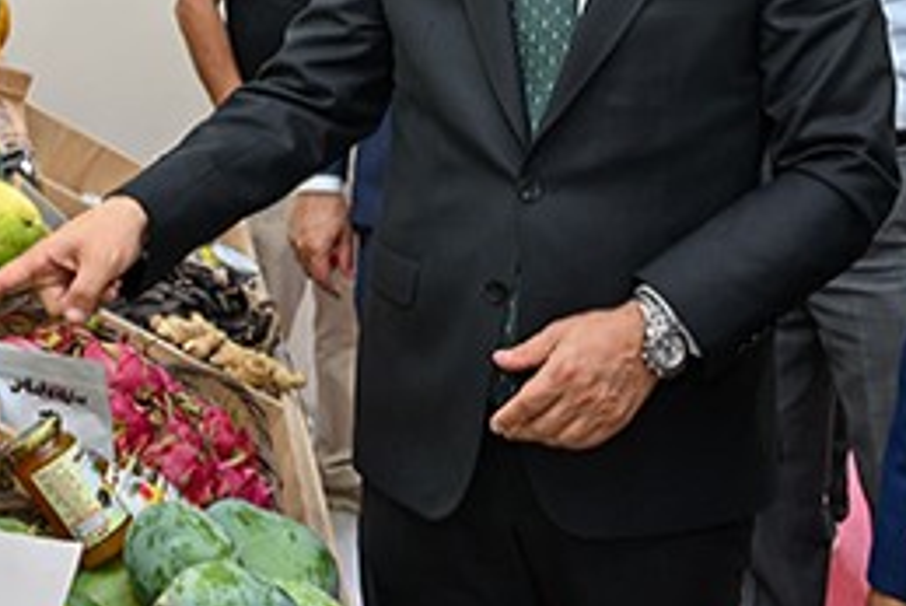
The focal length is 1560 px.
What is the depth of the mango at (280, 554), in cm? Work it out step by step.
Opposite edges: (205, 513), (334, 554)
True size ~ 14.2 cm
Apparent size = sqrt((334 - 205)**2 + (554 - 513)**2) = 135 px
Depth = focal length * true size / apparent size = 1560 * 14.2 / 135 = 164.1 cm
